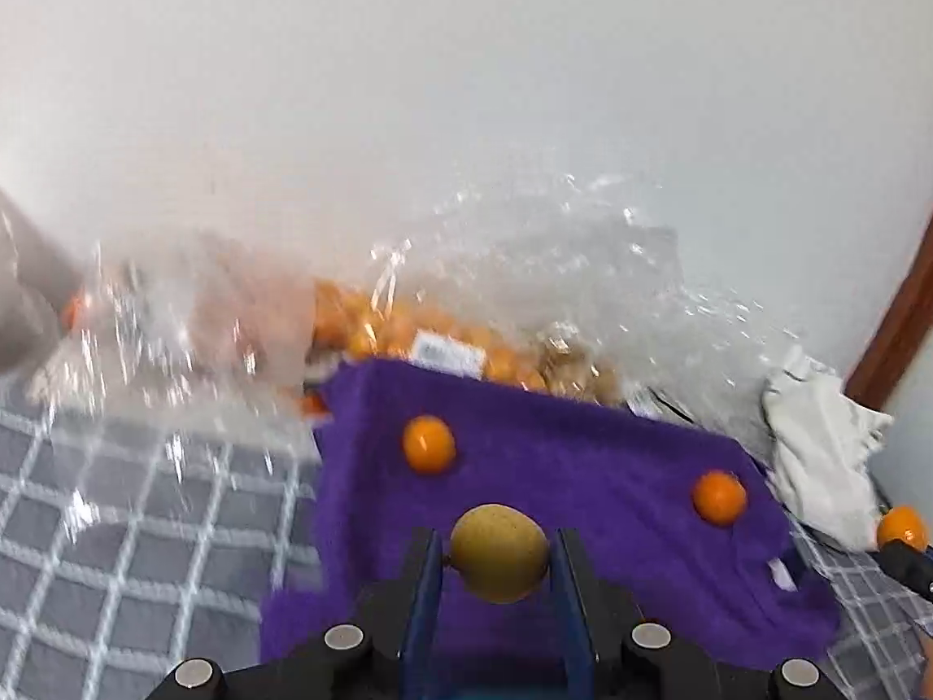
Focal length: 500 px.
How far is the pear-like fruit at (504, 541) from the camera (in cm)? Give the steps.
Real size ~ 2.4 cm
Edge pixels: (474, 594), (521, 512)
Size in pixels = sqrt((521 - 474)**2 + (594 - 512)**2) = 95 px
Depth = focal length * real size / size in pixels = 500 * 2.4 / 95 = 12.6 cm
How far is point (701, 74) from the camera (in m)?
0.372
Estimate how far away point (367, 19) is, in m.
0.311
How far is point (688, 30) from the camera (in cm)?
34.3
